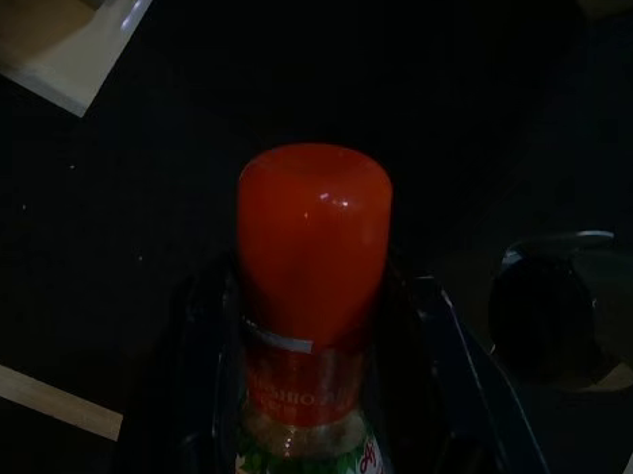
Q1. Tell me how far into the scene the red cap @ (315, 201) sits, measured from the camera. Measure in meters. Round it. Just the number.
A1. 0.08

Q2. Would the red cap @ (315, 201) go between two walls 0.04 meters apart?
A2. Yes.

